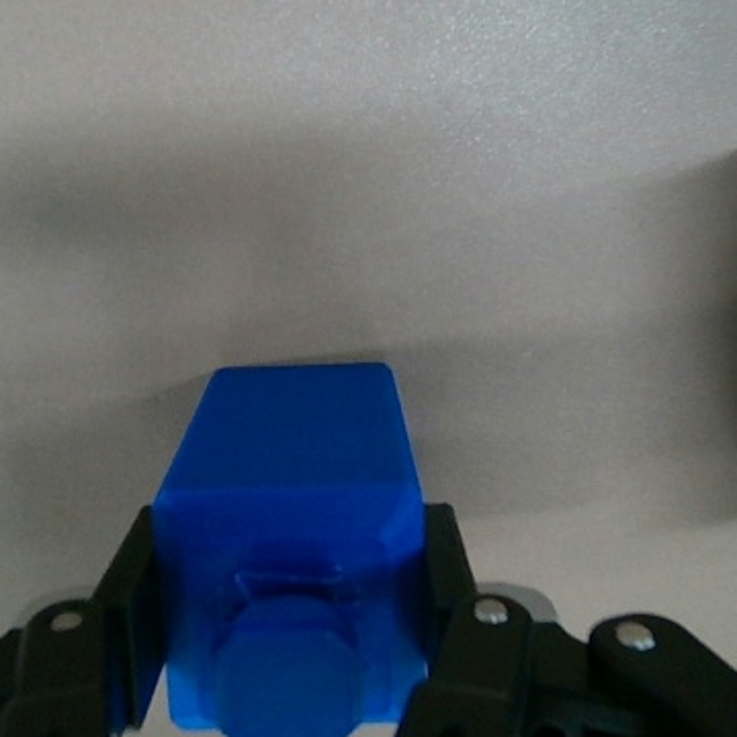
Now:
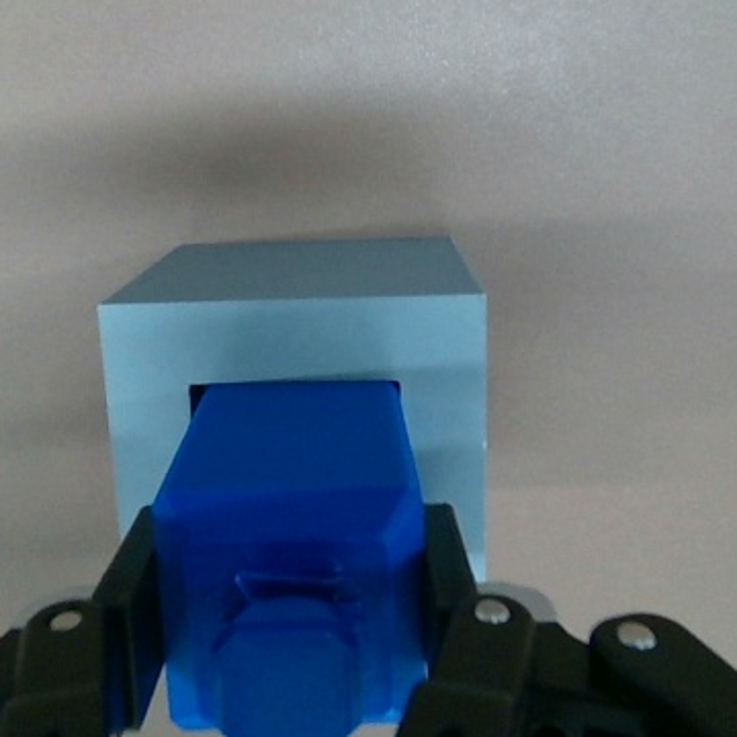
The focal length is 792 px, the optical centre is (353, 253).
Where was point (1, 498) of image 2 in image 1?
[514, 503]
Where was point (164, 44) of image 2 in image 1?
out of view
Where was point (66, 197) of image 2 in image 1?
[638, 81]
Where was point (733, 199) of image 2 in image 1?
out of view
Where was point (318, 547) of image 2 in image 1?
moved
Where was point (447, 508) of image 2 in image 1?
on the gripper
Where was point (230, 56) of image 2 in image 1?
out of view
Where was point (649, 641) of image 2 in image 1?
on the gripper
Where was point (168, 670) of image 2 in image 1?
on the gripper
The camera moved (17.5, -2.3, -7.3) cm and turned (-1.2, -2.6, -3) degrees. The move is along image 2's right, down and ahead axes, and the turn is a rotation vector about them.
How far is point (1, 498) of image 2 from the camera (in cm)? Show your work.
Same point in image 1: (514, 503)
Lens distortion: small
With the camera's turn undone = (514, 503) rotated by (1.2, 2.6, 3) degrees = (538, 496)
Disparity in x = 538 − 1 = 537 px
Pixels from centre = 538 − 353 = 185 px
Depth = (focal length × move right − pixels from centre × move ahead) / disparity = (792 × 17.5 − 185 × (-7.3)) / 537 = (13860 − (-1350.5)) / 537 = 15210.5 / 537 = 28.3 cm
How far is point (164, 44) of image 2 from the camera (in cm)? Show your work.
Same point in image 1: out of view, so can't triangulate
Estimated depth ≈ 25.1 cm
